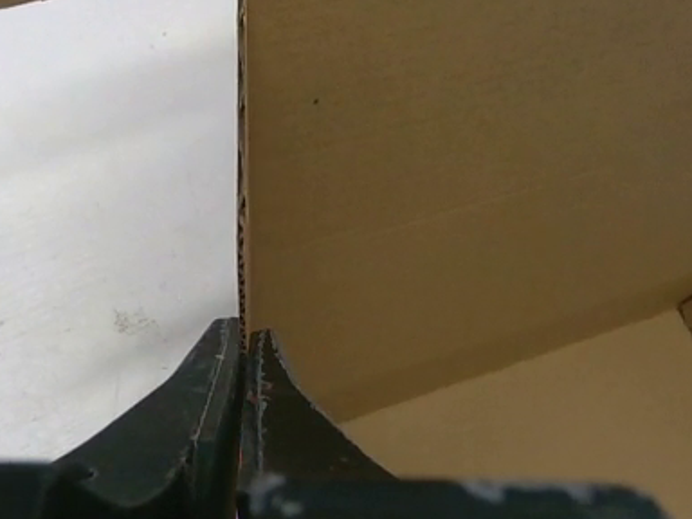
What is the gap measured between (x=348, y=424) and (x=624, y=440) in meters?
0.136

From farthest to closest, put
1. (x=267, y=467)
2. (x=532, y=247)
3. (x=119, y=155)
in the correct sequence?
1. (x=119, y=155)
2. (x=532, y=247)
3. (x=267, y=467)

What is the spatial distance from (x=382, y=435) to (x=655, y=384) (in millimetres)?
145

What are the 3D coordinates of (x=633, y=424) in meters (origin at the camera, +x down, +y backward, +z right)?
(0.081, -0.362, 0.139)

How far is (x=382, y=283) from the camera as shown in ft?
0.778

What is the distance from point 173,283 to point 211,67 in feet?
0.444

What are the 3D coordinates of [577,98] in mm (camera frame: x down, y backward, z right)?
(-43, -195, 61)

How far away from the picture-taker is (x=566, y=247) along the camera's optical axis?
10.65 inches

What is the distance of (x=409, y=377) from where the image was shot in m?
0.317

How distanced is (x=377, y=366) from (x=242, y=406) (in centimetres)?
19.5

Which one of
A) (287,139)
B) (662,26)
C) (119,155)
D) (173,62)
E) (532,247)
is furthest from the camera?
(173,62)

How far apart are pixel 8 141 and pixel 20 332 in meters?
0.104

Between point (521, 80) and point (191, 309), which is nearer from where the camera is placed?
point (521, 80)

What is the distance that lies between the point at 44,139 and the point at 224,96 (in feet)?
0.333

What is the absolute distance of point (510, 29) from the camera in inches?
6.38

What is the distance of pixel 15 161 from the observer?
0.346m

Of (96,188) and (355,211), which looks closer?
(355,211)

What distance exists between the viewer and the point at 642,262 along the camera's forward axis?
31.3 cm

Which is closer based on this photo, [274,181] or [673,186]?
[274,181]

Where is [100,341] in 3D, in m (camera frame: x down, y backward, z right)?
(0.038, -0.322, -0.115)

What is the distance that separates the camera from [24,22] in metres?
0.380

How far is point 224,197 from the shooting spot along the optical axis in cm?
37.0

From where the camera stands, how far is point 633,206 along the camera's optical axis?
26.4 cm
